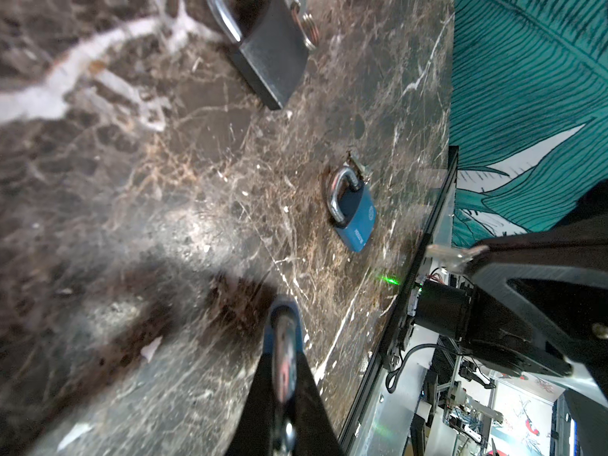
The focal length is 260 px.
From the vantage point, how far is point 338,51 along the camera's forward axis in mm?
150

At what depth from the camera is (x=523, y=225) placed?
0.578 meters

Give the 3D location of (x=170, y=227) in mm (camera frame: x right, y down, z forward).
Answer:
(-48, 0, 87)

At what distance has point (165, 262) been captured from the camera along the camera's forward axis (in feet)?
0.286

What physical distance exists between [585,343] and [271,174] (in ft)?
0.553

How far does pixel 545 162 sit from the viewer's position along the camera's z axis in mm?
476

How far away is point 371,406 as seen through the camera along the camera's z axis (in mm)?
335

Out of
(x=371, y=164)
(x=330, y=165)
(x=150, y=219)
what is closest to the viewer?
(x=150, y=219)

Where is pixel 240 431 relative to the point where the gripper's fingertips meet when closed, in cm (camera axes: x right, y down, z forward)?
(-0.6, -0.3, -3.4)

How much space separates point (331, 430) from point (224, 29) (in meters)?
0.116

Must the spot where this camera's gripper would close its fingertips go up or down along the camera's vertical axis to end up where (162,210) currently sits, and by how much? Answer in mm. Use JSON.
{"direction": "up", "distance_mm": 54}

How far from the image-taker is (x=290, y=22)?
10.0cm

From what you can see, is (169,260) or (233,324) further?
(233,324)

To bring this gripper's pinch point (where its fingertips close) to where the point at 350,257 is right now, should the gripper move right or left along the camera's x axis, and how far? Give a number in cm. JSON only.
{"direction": "right", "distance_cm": 4.7}

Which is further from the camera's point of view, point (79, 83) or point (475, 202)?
point (475, 202)

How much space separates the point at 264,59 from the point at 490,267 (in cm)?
13.1

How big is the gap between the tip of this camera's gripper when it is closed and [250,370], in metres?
0.051

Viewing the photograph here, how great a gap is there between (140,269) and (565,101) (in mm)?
579

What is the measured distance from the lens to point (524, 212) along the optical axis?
555mm

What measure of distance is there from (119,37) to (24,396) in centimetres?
9.4

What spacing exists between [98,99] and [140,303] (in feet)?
0.196

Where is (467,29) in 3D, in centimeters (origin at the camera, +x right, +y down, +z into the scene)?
(24.6, -28.3, 40.5)

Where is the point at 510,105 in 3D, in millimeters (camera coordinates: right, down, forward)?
(333, -187, 443)

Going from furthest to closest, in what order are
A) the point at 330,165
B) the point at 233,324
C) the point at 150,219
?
1. the point at 330,165
2. the point at 233,324
3. the point at 150,219

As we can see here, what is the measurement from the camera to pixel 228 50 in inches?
3.60

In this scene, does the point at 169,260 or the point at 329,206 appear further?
the point at 329,206

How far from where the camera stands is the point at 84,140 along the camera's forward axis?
0.206 feet
